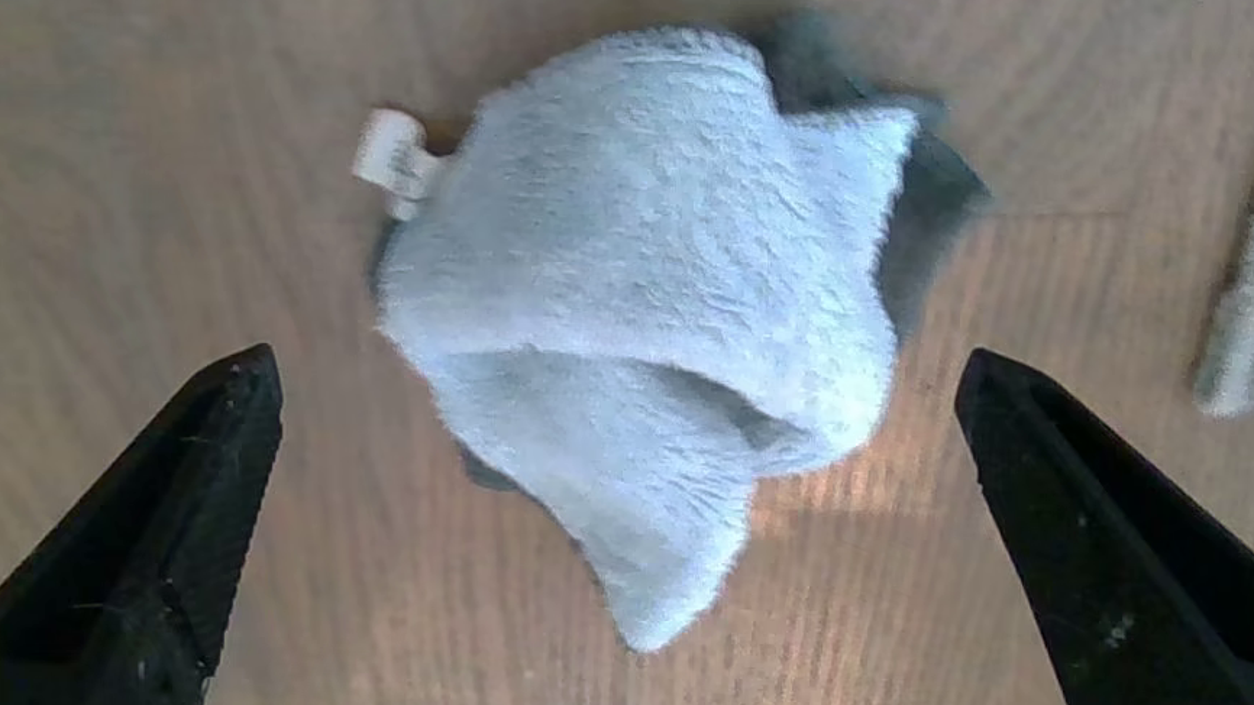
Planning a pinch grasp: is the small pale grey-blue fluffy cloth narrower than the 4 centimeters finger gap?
No

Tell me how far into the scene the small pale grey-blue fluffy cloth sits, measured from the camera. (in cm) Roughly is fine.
Approximately 16 centimeters

